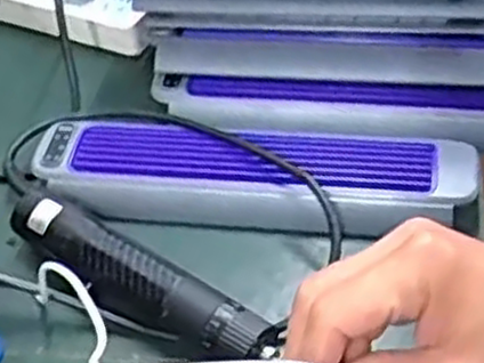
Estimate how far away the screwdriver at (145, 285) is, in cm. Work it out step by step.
Opposite edges: (16, 202), (274, 356)
Real span across the view ~ 18.5 cm
Apparent span = sqrt((274 - 16)**2 + (356 - 202)**2) = 300 px
Focal length ~ 850 px
Distance = focal length * real span / apparent span = 850 * 18.5 / 300 = 52.4 cm
